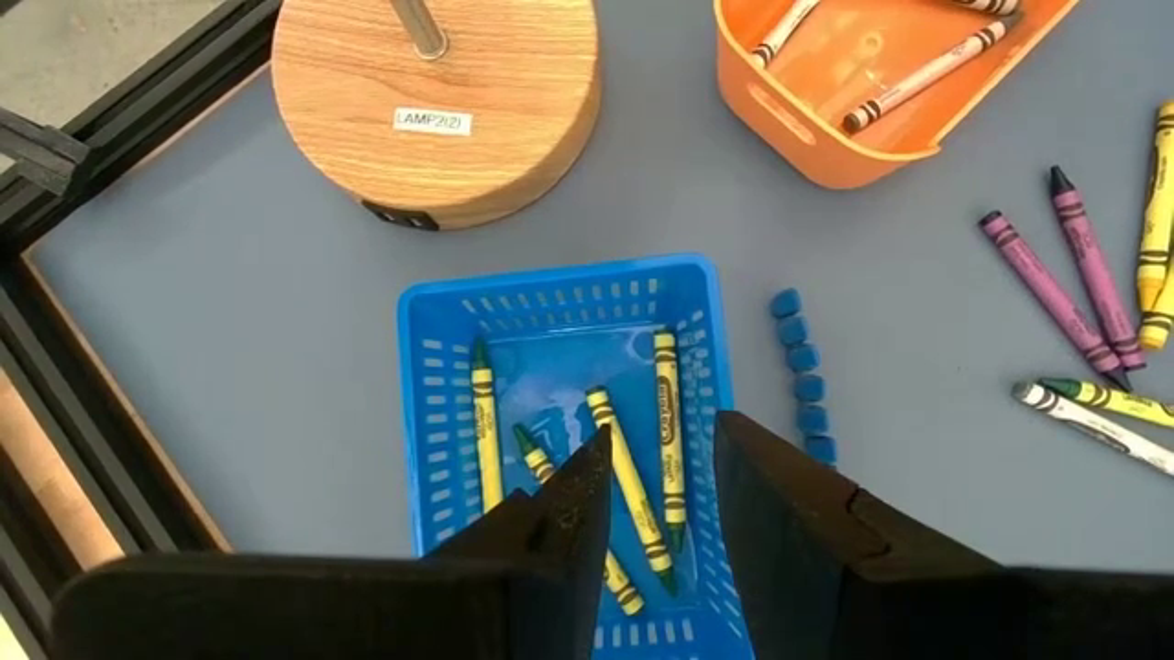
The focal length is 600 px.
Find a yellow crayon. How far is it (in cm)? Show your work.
Pixel: (633, 492)
Opposite edges: (593, 388), (674, 595)
Size in pixels = sqrt((674 - 593)^2 + (595 - 388)^2) = 222 px
Real size ≈ 9.0 cm
Distance = focal length * real size / size in pixels = 600 * 9.0 / 222 = 24.3 cm
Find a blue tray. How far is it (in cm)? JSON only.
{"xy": [564, 319], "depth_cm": 24.7}
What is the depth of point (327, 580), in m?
0.035
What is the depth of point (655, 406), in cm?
25.5
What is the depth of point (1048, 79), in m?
0.262
